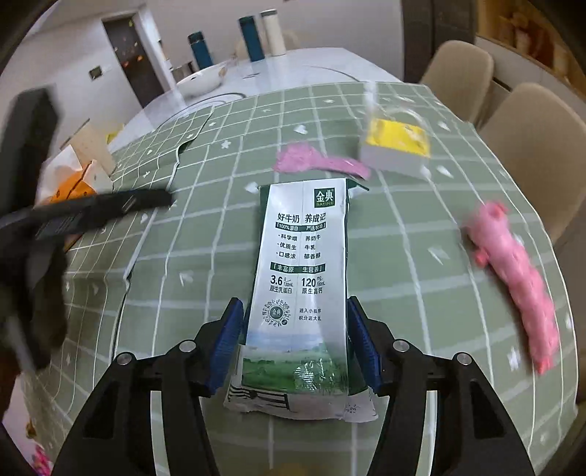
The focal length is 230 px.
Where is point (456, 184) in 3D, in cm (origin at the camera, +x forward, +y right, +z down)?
(17.4, 16.0, -6.0)

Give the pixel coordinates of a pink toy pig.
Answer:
(513, 278)

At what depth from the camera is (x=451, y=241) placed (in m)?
0.146

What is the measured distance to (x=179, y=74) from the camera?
0.647 meters

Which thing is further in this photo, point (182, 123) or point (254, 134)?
point (182, 123)

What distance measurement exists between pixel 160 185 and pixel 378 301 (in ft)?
0.931

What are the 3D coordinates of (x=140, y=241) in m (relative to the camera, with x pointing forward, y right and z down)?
(0.204, -0.165, -0.005)

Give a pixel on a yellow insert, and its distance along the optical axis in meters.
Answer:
[397, 145], 0.172 meters

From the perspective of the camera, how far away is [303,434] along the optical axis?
0.099m

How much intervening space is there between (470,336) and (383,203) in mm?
124

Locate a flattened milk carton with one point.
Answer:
[302, 278]

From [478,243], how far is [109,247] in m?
0.378

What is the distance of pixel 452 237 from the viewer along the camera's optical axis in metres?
0.147

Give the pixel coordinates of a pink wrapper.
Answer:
[315,163]

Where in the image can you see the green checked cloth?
(205, 264)

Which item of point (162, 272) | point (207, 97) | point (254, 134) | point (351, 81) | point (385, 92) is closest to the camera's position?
point (162, 272)

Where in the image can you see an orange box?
(75, 183)

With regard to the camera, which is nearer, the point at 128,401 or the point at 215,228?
the point at 128,401

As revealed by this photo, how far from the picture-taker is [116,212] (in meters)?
0.106

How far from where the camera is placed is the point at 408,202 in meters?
0.172

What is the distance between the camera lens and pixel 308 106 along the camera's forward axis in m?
0.298

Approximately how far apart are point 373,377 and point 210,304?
0.409ft

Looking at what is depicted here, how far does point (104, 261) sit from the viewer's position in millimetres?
205
